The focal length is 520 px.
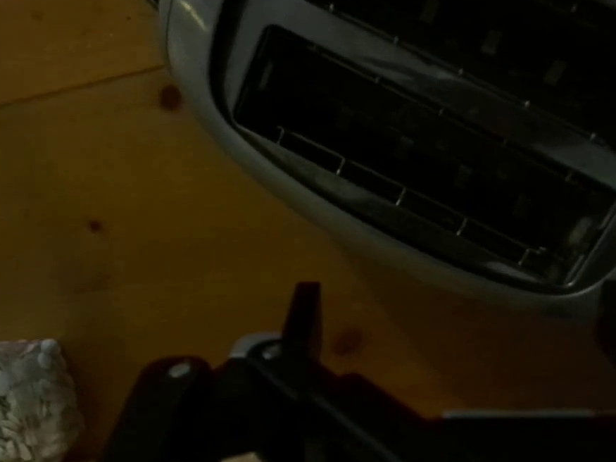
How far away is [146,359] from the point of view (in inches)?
17.57

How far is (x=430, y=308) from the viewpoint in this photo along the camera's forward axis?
14.63 inches

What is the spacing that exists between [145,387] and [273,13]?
13.5 cm

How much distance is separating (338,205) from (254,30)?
0.07m

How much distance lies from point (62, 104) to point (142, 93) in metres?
0.07

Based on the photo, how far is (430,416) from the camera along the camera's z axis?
15.24 inches

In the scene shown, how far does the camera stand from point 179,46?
196 millimetres

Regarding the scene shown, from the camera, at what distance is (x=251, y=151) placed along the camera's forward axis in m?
0.20

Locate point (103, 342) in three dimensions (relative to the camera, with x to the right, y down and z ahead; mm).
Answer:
(-169, 94, 454)

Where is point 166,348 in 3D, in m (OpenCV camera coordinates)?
(-0.115, 0.097, 0.439)

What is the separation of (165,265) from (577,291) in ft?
1.06

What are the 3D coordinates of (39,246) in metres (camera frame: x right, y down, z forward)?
(-0.217, 0.013, 0.449)

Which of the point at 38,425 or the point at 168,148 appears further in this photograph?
the point at 38,425

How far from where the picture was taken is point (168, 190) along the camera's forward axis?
0.41 metres

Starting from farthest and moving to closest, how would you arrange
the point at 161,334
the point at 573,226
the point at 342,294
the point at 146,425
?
the point at 161,334, the point at 342,294, the point at 573,226, the point at 146,425

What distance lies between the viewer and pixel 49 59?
0.41m

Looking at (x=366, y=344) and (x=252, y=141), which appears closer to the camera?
(x=252, y=141)

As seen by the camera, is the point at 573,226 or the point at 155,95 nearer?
the point at 573,226

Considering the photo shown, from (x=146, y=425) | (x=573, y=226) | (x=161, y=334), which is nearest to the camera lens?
(x=146, y=425)

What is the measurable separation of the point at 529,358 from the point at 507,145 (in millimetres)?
233

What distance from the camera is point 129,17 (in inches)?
15.25

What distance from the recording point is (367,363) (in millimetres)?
393

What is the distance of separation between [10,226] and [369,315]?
0.30 m
